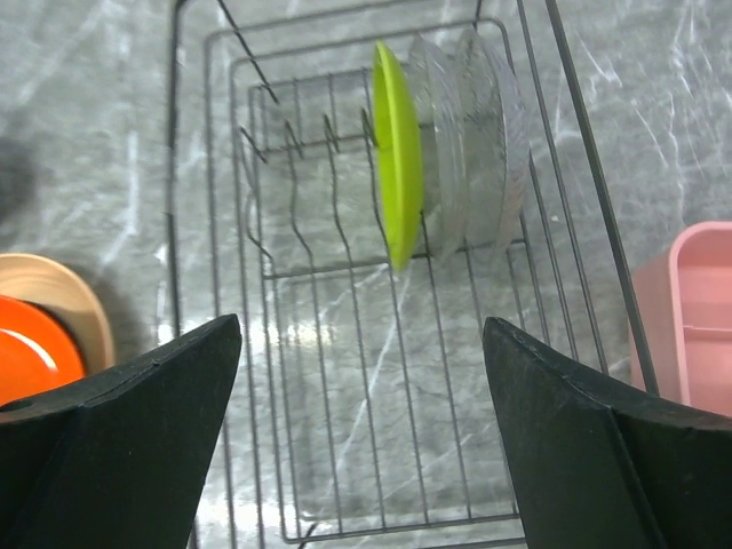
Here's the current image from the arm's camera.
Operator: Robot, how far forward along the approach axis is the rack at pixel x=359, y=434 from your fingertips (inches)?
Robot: 1.8 inches ahead.
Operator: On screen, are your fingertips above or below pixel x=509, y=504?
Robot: In the picture, the fingertips are above pixel x=509, y=504.
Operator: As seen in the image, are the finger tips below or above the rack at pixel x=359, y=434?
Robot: The finger tips appear above the rack at pixel x=359, y=434 in the image.
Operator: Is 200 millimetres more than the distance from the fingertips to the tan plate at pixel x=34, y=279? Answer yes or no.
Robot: No.
